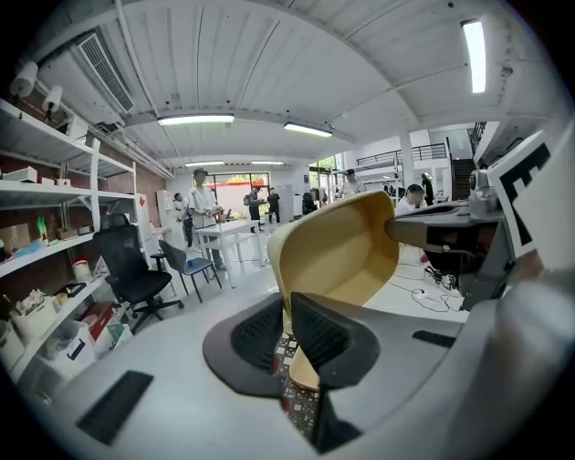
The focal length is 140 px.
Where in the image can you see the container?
(333,255)

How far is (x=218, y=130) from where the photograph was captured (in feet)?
8.425

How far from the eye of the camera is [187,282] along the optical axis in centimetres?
176.6

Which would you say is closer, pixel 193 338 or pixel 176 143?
pixel 193 338

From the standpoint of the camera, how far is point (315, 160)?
4952 mm

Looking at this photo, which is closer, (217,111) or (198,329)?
(198,329)

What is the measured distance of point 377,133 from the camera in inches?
113.68

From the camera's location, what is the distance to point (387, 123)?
2401mm

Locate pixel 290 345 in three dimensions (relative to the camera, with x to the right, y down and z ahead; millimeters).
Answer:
(11, 351, 348)

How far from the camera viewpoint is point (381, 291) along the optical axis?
1.364 metres

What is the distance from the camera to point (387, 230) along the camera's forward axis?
0.500ft

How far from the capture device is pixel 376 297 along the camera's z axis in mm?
1279

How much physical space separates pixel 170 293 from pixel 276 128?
3.833m

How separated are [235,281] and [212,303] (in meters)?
0.509

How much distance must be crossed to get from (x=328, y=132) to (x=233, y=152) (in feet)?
9.210

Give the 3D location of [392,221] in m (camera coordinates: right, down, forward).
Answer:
(0.125, -0.010, 0.143)

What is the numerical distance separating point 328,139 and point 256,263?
385.0cm

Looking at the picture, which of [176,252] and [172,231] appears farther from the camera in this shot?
[172,231]
